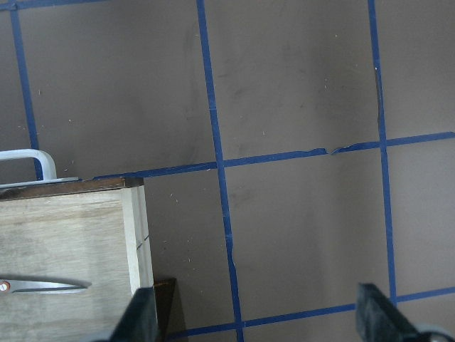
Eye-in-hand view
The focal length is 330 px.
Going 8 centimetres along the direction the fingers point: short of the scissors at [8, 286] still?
Yes.

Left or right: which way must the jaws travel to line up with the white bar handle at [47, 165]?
left

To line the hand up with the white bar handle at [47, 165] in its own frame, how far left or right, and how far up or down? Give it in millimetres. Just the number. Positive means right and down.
[-181, -48]

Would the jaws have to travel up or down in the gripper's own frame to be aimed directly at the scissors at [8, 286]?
down

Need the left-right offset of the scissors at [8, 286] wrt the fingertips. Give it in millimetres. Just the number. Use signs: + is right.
-236

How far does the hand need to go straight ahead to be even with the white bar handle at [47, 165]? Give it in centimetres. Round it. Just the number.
15

